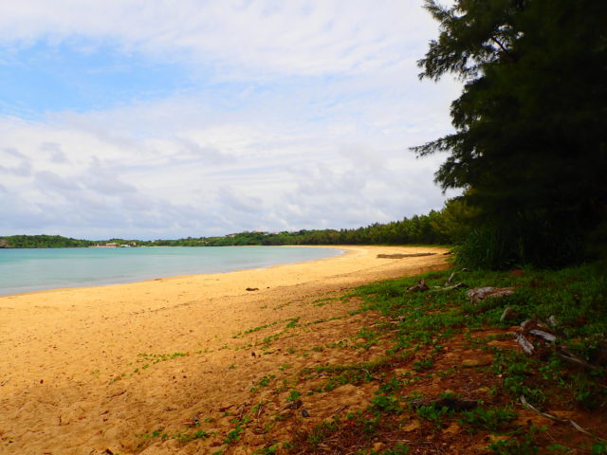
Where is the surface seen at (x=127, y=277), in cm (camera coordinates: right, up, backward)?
(-1411, -399, -2916)

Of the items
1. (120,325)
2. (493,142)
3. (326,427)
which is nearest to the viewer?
(326,427)

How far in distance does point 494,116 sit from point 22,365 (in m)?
12.1

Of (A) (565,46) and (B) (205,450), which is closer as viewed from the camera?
(B) (205,450)

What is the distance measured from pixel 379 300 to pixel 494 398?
211 inches

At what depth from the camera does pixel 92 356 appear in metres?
7.85

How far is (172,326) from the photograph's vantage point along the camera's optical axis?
9.85 metres

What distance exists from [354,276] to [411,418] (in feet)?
47.6

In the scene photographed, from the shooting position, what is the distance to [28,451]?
429 centimetres

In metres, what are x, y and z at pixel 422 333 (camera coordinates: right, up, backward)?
(1.81, -1.61, -5.52)

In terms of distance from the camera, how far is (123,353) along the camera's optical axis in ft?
26.1

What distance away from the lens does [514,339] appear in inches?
183

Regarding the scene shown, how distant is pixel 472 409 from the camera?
3.20 metres

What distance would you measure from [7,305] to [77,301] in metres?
2.53

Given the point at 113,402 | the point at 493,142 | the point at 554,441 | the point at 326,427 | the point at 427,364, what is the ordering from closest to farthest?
the point at 554,441 → the point at 326,427 → the point at 427,364 → the point at 113,402 → the point at 493,142

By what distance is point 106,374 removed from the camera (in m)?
6.71

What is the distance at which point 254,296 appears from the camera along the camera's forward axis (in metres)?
14.0

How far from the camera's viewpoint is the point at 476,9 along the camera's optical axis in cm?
1202

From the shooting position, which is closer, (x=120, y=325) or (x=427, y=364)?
(x=427, y=364)

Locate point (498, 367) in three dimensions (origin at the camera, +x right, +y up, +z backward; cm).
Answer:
(207, -148, -386)

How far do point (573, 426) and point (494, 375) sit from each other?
1.04m

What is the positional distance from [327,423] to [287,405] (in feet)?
2.25

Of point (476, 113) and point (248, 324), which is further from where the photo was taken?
point (476, 113)
